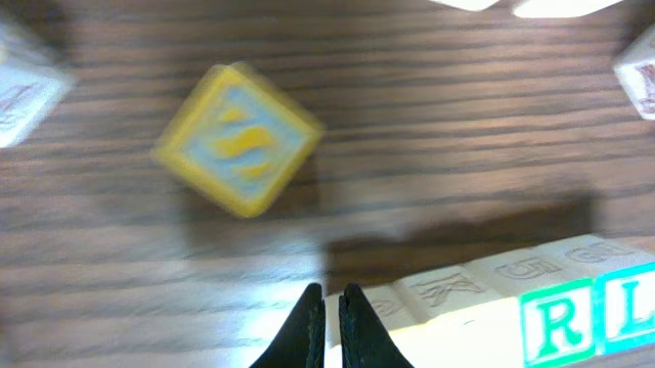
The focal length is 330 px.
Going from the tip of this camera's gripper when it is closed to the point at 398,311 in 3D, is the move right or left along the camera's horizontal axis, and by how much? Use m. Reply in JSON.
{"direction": "right", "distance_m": 0.023}

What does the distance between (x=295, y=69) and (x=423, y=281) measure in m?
0.089

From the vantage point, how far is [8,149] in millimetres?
104

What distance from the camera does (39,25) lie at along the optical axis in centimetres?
10.0

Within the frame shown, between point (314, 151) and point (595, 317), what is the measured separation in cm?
11.0

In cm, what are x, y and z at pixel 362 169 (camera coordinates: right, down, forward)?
(1.2, -0.6, 12.2)

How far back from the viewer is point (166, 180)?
0.368ft

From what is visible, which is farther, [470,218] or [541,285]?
[470,218]

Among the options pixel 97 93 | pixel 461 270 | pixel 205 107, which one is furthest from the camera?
pixel 461 270

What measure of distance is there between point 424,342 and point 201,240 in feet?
0.266

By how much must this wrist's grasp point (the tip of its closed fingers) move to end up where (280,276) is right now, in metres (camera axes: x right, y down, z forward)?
(-0.017, 0.000, 0.028)

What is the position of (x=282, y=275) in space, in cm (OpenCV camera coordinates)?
(-1.7, 3.4, 12.3)

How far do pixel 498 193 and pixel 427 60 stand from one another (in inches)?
2.34

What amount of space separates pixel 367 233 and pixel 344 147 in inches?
1.32

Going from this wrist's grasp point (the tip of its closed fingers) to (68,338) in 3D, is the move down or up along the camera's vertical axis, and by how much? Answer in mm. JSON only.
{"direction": "down", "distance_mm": 20}

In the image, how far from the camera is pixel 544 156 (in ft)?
0.437

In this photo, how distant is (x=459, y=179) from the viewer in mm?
129

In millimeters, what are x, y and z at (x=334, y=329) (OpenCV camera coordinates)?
(1, 49, 113)

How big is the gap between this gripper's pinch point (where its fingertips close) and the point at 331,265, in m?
0.030

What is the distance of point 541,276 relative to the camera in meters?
0.114

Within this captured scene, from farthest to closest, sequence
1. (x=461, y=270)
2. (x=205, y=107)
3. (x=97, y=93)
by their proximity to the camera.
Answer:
(x=461, y=270), (x=97, y=93), (x=205, y=107)

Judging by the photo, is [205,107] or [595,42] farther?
[595,42]

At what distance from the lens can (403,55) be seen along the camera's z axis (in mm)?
119

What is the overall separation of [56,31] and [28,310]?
92 mm

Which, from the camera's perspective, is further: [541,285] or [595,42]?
[595,42]

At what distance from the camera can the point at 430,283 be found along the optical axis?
0.396 feet

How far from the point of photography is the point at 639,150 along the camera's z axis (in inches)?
5.50
